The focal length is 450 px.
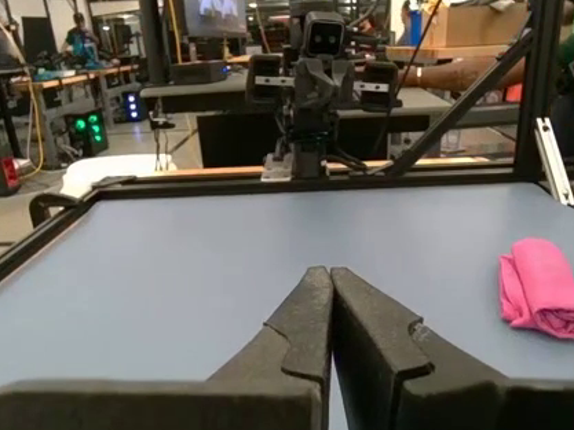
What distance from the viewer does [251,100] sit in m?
0.59

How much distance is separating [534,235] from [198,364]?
0.44 m

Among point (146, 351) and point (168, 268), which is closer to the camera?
point (146, 351)

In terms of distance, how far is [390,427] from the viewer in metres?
0.06

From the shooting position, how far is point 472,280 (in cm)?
46.3

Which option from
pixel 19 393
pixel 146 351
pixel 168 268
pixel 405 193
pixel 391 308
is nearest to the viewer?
pixel 19 393

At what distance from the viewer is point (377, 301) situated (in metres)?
0.08

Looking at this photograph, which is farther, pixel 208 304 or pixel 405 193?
pixel 405 193

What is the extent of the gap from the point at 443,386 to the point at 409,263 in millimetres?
473

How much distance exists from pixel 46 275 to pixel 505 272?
520 millimetres

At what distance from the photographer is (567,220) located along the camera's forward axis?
584 mm

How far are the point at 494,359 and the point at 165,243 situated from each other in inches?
16.65

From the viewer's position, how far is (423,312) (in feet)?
1.37

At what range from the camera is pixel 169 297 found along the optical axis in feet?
1.55

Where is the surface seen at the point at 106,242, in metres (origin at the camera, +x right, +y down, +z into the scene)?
(-0.252, 0.039, 0.624)

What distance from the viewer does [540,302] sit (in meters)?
0.37

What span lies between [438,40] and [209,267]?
177.9 cm

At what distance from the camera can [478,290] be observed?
17.54 inches

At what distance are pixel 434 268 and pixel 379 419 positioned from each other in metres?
0.45

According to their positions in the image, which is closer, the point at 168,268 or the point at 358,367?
the point at 358,367

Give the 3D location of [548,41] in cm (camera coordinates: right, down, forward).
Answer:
(39.5, -26.2, 66.8)

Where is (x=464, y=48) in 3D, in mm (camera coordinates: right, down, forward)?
(749, -702, 1874)

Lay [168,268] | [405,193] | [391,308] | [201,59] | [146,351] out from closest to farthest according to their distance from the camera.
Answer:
[391,308] → [146,351] → [168,268] → [405,193] → [201,59]
